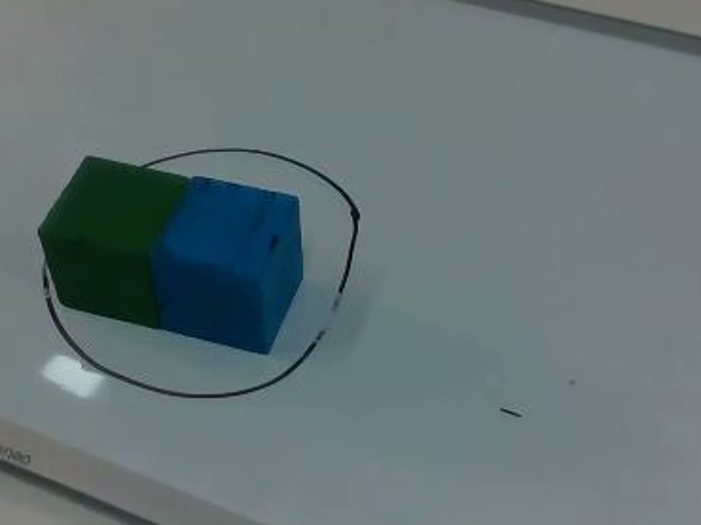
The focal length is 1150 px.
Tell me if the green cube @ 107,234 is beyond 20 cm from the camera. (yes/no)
yes
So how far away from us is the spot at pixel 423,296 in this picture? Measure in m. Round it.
roughly 0.51 m
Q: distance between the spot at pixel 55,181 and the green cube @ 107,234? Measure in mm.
roughly 113 mm
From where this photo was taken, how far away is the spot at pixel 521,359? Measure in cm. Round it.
roughly 49 cm
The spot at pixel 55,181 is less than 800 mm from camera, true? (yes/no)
yes
